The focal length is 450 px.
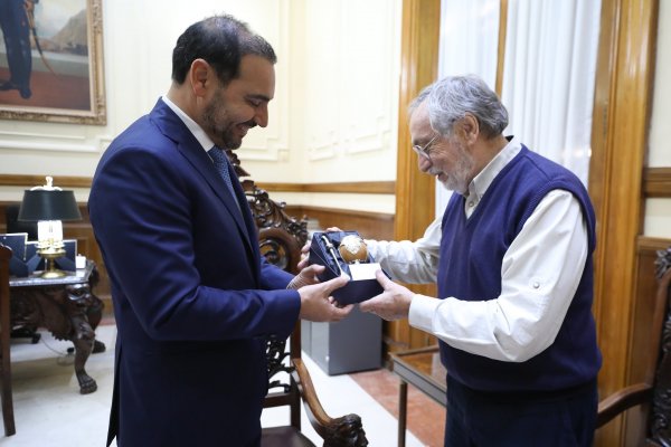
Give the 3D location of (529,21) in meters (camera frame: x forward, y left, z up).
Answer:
(2.23, -0.97, 1.01)

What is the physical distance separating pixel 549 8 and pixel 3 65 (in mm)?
4807

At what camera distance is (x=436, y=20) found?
2.94 metres

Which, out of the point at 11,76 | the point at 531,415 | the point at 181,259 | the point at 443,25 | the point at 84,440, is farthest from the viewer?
the point at 11,76

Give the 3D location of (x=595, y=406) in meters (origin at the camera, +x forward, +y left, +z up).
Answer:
(1.18, -0.69, -0.48)

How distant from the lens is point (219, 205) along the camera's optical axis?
936mm

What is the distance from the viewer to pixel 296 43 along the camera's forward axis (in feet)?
17.2

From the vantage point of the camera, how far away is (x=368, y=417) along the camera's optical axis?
2.67m

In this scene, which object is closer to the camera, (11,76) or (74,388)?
(74,388)

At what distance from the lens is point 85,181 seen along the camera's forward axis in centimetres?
463

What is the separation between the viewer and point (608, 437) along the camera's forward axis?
183 centimetres

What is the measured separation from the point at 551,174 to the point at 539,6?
1.52 metres

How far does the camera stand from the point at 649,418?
5.02 feet

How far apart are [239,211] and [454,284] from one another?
0.61 meters

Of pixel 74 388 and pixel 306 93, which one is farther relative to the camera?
pixel 306 93

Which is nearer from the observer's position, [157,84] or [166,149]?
[166,149]

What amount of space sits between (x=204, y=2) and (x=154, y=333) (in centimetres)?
499

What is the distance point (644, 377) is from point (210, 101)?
5.72 ft

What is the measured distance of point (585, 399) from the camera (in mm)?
1143

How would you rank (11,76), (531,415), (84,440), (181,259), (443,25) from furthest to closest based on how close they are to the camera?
1. (11,76)
2. (443,25)
3. (84,440)
4. (531,415)
5. (181,259)

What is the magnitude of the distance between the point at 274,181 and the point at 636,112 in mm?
4202

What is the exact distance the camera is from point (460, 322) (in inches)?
41.3

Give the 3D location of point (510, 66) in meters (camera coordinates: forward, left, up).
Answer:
(2.35, -0.92, 0.83)
